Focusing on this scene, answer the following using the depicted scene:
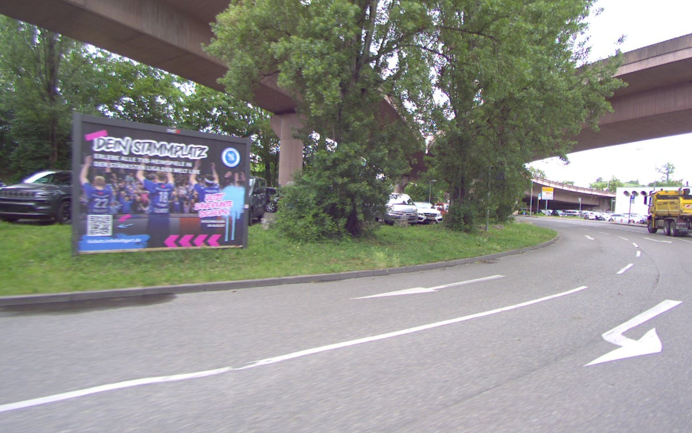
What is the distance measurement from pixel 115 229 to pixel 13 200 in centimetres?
491

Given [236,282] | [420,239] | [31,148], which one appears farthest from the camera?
[31,148]

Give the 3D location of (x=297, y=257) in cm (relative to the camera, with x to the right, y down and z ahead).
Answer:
(-123, 100, 983)

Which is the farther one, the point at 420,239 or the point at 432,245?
the point at 420,239

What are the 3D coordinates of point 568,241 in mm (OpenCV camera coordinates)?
(11567, 1274, 20530)

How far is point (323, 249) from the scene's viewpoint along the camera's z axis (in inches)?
432

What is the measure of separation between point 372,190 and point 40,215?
9586 millimetres

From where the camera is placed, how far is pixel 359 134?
1115 centimetres

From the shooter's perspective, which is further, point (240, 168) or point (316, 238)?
point (316, 238)

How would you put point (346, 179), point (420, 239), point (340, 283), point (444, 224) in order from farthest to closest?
1. point (444, 224)
2. point (420, 239)
3. point (346, 179)
4. point (340, 283)

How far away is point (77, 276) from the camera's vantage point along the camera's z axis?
6.64 meters

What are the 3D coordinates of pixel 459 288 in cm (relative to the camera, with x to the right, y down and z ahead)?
(229, 138, 792)

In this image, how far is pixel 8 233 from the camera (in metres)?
9.16

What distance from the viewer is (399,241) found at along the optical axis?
14.1 m

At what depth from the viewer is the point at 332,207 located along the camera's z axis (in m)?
12.4

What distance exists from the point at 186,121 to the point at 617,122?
1493 inches

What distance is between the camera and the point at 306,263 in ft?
30.4

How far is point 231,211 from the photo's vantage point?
9963 millimetres

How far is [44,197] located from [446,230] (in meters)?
15.2

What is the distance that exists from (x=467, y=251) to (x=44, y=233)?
39.3ft

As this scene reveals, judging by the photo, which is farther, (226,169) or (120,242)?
(226,169)

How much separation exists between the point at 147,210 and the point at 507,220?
25933mm

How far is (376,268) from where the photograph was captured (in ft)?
31.5
